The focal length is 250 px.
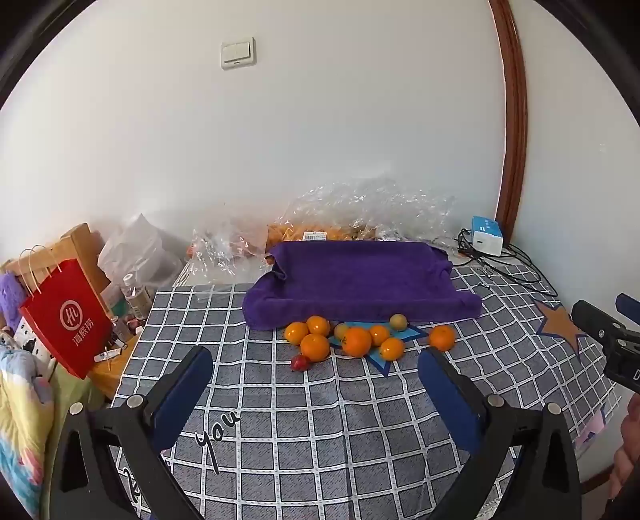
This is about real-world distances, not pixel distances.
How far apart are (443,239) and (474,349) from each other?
0.354 m

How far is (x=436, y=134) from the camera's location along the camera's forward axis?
52.9 centimetres

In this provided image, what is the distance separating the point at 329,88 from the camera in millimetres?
469

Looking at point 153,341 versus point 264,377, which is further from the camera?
point 153,341

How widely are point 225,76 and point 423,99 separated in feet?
1.683

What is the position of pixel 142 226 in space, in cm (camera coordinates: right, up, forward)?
(-44.4, 13.0, 50.4)

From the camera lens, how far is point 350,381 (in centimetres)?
28.9

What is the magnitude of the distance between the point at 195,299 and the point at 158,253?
0.858ft

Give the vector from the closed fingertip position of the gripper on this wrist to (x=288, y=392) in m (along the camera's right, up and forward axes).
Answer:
(-0.034, -0.108, 0.150)

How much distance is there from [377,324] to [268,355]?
17.2 cm

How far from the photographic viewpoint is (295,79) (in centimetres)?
45.2

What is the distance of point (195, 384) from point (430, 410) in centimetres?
26.9

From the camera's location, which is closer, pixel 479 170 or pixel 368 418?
pixel 368 418

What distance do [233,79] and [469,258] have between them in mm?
741

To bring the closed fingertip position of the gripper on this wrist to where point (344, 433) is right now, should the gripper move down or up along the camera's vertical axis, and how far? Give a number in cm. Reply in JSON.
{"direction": "down", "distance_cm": 13.6}

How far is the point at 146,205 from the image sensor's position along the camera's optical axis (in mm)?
602

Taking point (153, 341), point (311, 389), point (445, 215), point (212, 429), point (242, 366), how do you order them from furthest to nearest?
1. point (445, 215)
2. point (153, 341)
3. point (242, 366)
4. point (311, 389)
5. point (212, 429)

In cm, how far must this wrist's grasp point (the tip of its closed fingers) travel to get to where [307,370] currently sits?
19.9

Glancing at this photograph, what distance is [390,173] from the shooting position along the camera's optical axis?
59.4 centimetres

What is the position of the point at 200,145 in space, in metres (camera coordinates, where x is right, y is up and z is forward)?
(-0.305, 0.346, 0.529)

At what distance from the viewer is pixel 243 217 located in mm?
646

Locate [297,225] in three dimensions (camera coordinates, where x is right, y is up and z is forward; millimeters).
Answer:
(-47, 126, 592)

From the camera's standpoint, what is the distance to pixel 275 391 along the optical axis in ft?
0.925

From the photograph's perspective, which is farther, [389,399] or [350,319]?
[350,319]

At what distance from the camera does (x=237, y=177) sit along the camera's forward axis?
58.6 cm

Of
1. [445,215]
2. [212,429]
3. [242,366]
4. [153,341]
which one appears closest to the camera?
[212,429]

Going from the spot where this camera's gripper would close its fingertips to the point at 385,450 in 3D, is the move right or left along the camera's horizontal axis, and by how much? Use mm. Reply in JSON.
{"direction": "right", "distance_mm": 74}
